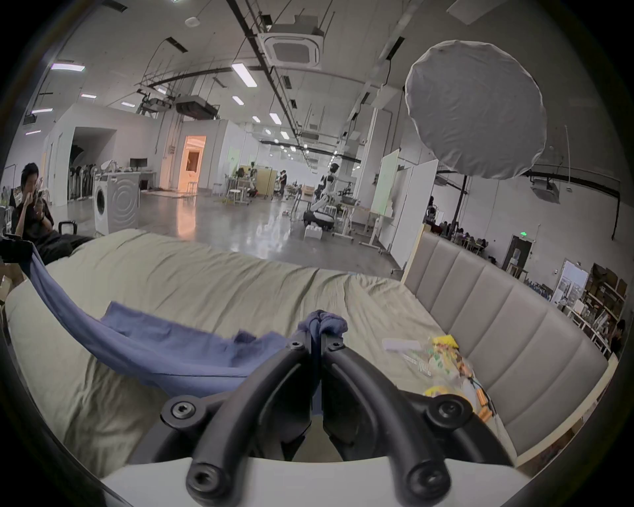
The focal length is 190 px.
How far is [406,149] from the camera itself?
245.88 inches

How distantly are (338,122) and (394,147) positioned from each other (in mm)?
3076

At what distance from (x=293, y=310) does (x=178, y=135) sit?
28.325 ft

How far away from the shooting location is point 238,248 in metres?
2.378

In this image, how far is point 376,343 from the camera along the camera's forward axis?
55.0 centimetres

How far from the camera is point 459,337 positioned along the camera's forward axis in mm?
546

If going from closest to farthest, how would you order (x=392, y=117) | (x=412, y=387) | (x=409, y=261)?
(x=412, y=387)
(x=409, y=261)
(x=392, y=117)

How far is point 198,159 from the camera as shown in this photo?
18.755 ft

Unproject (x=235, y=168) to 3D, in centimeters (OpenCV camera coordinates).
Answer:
(-335.9, -350.6, 669.9)

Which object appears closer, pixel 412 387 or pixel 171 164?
pixel 412 387

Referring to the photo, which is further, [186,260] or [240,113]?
[240,113]

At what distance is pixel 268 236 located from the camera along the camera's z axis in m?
3.154

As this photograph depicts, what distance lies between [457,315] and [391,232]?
309.9 centimetres

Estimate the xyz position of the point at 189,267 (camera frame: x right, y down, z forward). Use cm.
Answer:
(-56.8, 6.2, 70.5)

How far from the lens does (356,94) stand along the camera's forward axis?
485.5cm

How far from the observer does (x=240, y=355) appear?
382 millimetres

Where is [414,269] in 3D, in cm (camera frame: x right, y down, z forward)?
(55.7, 9.0, 97.7)

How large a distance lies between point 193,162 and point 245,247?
19.955 ft

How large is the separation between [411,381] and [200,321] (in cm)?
64.0

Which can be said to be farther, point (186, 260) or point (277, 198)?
point (277, 198)

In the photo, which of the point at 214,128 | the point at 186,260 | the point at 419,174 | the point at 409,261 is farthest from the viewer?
the point at 214,128

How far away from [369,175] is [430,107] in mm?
5134

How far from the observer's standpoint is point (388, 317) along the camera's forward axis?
2.292 ft
